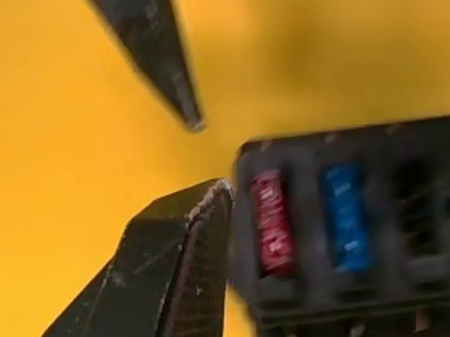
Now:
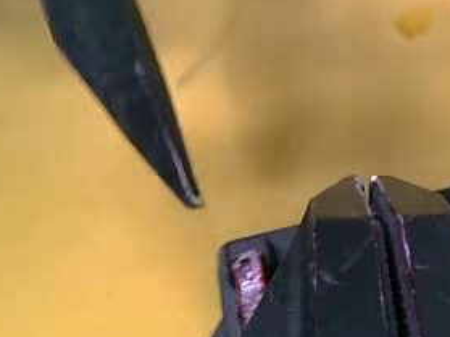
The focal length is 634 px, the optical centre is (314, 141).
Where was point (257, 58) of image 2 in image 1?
out of view
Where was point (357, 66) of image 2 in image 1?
out of view
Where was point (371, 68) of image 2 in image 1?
out of view
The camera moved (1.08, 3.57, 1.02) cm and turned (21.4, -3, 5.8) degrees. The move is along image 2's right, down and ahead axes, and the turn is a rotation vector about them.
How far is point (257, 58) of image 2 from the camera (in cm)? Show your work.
Same point in image 1: out of view, so can't triangulate
Depth ≈ 17.8 cm
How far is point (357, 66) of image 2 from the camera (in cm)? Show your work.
Same point in image 1: out of view, so can't triangulate
Depth ≈ 17.2 cm
